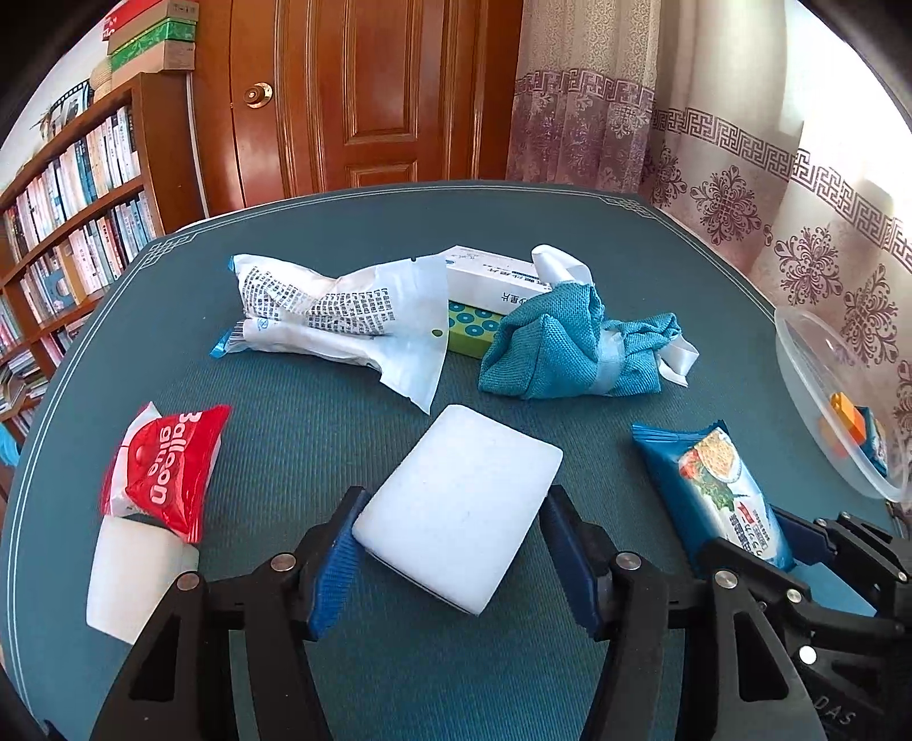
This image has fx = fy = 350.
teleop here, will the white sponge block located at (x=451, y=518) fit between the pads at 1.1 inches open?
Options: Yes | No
No
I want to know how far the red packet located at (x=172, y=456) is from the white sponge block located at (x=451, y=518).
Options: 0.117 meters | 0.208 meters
0.117 meters
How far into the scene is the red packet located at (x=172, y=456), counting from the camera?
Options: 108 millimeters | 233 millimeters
108 millimeters
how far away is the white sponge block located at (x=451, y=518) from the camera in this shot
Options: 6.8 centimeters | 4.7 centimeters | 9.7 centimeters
9.7 centimeters
